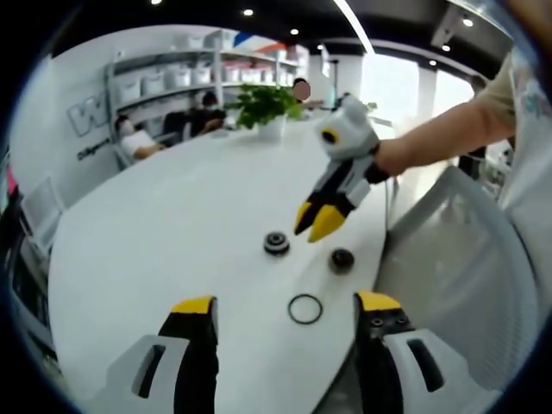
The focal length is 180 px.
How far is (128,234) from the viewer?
1.075 feet

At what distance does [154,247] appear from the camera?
11.78 inches

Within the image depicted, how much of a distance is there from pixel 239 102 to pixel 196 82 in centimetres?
167.0

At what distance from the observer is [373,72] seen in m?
3.536

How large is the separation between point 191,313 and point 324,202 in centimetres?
21.2

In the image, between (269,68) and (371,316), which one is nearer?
(371,316)

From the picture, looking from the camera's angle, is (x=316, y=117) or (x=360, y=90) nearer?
(x=316, y=117)

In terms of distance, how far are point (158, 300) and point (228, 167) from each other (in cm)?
48.5

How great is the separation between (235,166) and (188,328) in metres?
0.596

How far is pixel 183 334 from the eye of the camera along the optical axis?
61mm

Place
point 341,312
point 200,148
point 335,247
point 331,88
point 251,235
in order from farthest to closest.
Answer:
1. point 331,88
2. point 200,148
3. point 251,235
4. point 335,247
5. point 341,312

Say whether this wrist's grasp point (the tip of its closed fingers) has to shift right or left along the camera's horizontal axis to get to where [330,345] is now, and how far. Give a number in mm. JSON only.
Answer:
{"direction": "right", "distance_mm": 55}

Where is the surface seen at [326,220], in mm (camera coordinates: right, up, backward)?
(52, -10, -210)

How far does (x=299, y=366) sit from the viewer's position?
0.153 meters

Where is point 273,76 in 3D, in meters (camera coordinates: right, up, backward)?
(-0.167, 2.729, -2.955)

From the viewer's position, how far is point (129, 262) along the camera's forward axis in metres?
0.262

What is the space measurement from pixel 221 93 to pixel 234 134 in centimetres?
156.4

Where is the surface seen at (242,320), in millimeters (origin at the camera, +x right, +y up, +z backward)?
(-51, -140, -203)

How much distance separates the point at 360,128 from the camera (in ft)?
0.654

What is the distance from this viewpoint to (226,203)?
16.53 inches

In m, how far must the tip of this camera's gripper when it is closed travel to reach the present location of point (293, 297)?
0.128

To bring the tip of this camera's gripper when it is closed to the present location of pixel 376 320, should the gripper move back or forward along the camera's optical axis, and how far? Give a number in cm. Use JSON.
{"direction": "back", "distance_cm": 4.5}

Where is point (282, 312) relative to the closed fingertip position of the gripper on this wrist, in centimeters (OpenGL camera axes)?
(-0.3, -7.2, -9.7)

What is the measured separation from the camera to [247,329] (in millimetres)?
193

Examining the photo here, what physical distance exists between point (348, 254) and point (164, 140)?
2293 millimetres

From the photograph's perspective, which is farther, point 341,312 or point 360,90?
point 360,90

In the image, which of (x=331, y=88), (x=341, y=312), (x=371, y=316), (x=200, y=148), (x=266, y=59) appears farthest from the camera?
(x=266, y=59)
